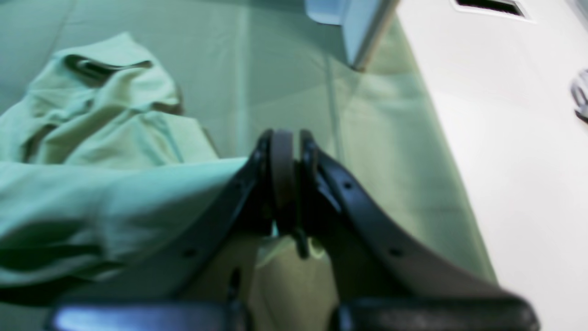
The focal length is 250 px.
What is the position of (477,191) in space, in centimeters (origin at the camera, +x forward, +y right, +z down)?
(34.7, 25.2, 3.5)

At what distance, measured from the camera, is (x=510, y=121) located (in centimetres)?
41.8

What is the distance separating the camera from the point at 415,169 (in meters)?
0.330

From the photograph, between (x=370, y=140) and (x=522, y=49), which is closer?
(x=370, y=140)

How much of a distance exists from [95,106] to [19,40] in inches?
6.57

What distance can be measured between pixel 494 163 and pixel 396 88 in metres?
0.185

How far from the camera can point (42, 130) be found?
27.3cm

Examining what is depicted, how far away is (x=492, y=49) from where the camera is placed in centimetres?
49.4

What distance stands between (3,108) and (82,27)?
0.146 m

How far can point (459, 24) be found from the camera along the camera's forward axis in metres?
0.509

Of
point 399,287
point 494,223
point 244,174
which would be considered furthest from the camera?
point 494,223

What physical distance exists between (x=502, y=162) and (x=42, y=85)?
2.045 feet

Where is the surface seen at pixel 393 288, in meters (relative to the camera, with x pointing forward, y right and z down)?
(0.052, 0.020, 0.025)

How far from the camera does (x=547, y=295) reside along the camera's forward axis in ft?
0.996

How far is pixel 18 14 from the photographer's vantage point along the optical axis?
1.103 ft

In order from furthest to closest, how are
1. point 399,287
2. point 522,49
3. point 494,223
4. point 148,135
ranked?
1. point 522,49
2. point 494,223
3. point 148,135
4. point 399,287

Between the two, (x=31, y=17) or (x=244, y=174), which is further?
(x=31, y=17)

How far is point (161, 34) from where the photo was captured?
0.359 m

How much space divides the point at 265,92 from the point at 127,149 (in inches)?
7.17

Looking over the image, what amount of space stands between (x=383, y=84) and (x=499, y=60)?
0.964 ft

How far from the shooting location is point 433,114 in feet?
1.186

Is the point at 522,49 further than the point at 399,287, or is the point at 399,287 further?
the point at 522,49

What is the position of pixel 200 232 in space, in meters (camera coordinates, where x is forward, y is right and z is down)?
(0.065, -0.024, 0.017)
